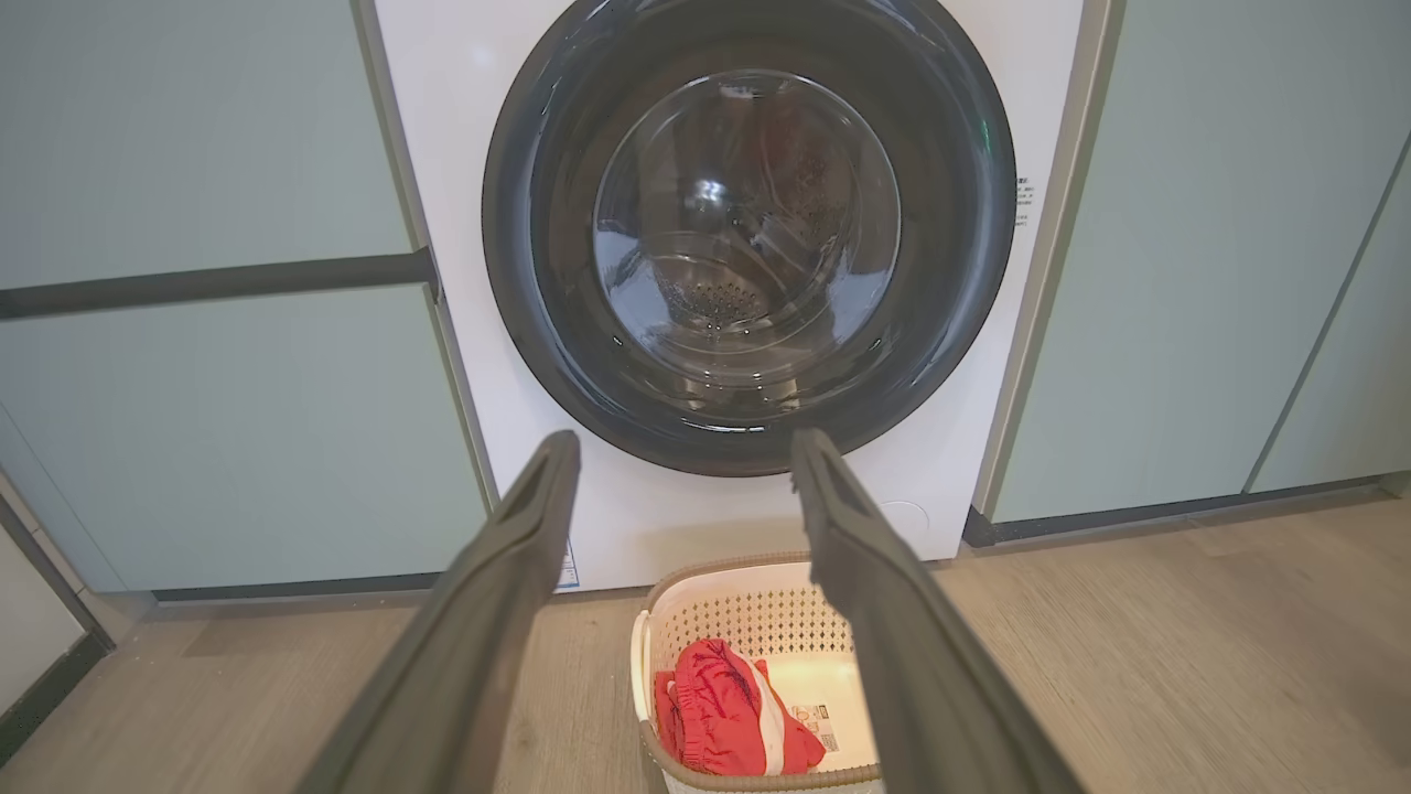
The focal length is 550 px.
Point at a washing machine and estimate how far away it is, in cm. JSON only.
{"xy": [732, 178], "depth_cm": 50.4}
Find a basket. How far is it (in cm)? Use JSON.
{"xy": [746, 602], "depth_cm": 61.3}
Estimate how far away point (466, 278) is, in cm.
51.6
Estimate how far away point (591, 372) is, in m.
0.548
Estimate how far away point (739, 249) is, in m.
0.537
